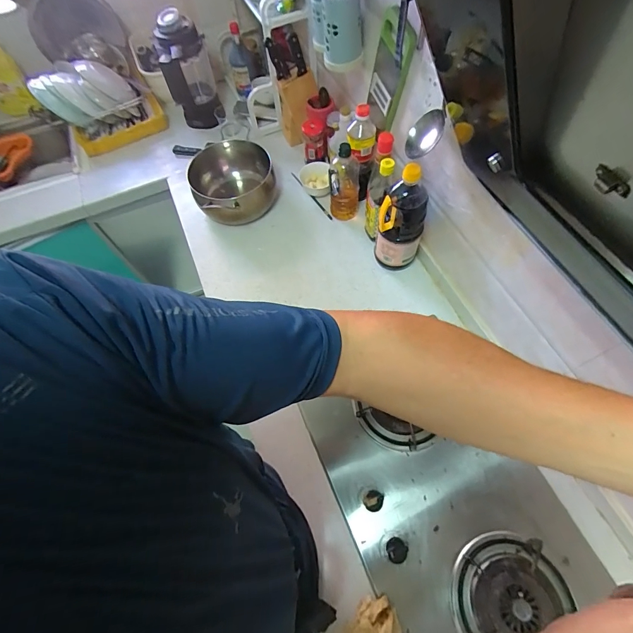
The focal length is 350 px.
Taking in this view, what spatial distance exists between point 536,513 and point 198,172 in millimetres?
1194

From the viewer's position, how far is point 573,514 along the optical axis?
0.669m

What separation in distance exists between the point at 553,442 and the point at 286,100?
1144 millimetres

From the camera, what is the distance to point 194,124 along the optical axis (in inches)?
49.86

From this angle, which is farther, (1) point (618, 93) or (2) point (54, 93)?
(2) point (54, 93)

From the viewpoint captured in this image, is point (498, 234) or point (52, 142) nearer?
point (498, 234)

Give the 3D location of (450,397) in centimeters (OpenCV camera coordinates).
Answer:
(10.3, 6.2, 26.9)

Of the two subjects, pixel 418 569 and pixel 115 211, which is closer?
pixel 418 569

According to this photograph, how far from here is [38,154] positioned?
4.582 ft

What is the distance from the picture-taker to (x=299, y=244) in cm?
99.7

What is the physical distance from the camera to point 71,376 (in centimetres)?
17.7

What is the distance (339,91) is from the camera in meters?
1.039

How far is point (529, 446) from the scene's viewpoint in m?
0.256

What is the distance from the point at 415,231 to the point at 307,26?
725 mm

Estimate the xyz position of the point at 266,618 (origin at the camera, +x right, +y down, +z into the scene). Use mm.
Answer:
(-40, 246, 287)

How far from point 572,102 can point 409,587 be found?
0.764m

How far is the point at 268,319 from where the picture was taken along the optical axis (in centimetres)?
27.8

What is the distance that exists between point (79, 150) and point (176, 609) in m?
1.458

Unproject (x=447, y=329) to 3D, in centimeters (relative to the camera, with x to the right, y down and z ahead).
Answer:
(10.7, 1.1, 28.9)

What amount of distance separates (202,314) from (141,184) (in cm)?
114.5

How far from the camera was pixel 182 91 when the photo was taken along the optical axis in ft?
3.795

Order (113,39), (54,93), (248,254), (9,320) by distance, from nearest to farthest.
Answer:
(9,320) < (248,254) < (54,93) < (113,39)

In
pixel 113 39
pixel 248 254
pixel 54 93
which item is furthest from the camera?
pixel 113 39
